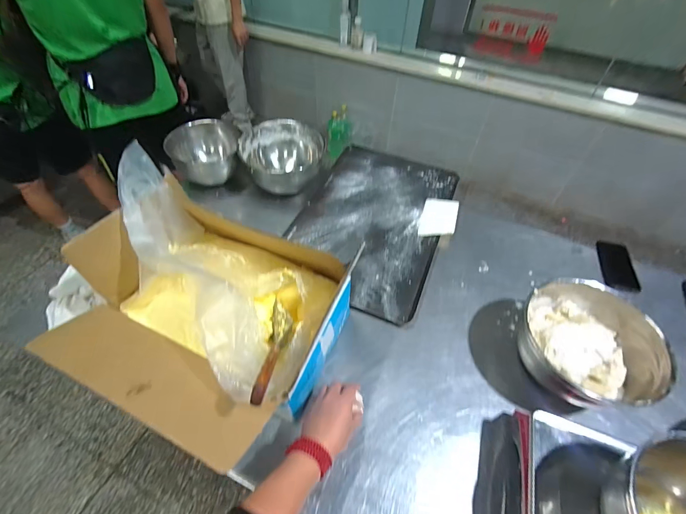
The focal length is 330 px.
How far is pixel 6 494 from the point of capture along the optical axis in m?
1.10

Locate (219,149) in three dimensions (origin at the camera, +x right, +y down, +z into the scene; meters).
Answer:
(-0.395, -0.345, 1.059)

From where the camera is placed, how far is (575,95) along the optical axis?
1.67 metres

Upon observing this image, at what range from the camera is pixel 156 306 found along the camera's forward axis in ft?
2.10

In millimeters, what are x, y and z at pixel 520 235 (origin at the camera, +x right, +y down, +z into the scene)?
(494, -60, 916)

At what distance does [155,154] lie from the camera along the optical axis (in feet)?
4.12

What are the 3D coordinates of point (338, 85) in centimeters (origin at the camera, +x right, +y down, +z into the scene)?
(-3.3, -117.6, 226.8)

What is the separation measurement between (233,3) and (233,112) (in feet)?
2.18

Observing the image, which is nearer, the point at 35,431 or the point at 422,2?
the point at 35,431

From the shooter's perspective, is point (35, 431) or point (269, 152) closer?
point (269, 152)

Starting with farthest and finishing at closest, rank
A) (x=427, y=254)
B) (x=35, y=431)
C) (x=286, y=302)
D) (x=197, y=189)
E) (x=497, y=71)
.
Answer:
(x=497, y=71), (x=35, y=431), (x=197, y=189), (x=427, y=254), (x=286, y=302)

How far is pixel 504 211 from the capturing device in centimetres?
212.8

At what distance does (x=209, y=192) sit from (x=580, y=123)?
1.87 meters

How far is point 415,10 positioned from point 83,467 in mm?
2929

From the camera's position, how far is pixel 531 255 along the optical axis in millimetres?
879

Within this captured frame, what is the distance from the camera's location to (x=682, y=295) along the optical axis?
2.610 feet

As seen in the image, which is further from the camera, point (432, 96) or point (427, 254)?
point (432, 96)

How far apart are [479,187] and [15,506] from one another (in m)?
2.59

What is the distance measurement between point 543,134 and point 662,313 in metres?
1.41

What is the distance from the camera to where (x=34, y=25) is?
0.93 meters

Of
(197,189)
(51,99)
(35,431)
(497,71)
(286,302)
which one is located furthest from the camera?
(497,71)

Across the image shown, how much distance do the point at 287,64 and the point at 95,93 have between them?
1547 mm

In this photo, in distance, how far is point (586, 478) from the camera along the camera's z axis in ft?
1.60
